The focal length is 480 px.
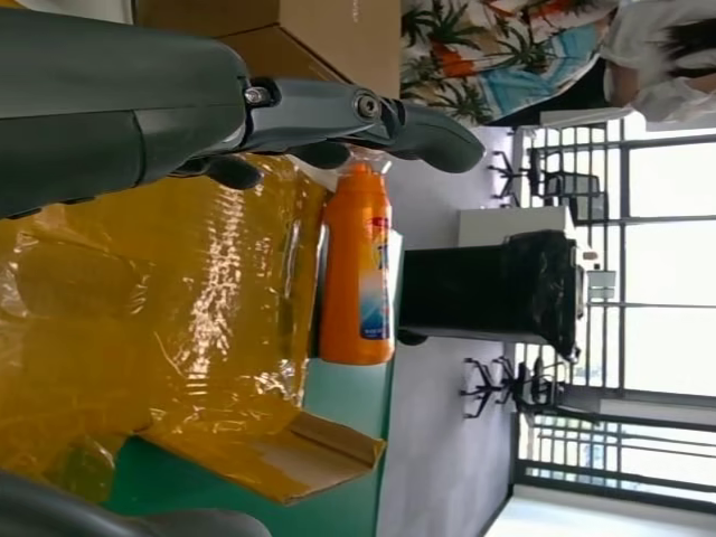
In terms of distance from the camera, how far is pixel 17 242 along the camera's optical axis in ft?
0.675

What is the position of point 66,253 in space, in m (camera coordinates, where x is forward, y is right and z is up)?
(0.227, -0.143, 0.007)

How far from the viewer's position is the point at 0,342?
0.653 ft

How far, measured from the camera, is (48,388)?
0.219m

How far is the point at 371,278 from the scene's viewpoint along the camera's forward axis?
0.501 metres

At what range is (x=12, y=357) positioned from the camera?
204 millimetres

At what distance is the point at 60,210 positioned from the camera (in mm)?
225

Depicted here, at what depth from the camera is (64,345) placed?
22.6 centimetres

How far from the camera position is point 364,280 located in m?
0.495

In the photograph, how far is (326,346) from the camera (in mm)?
483
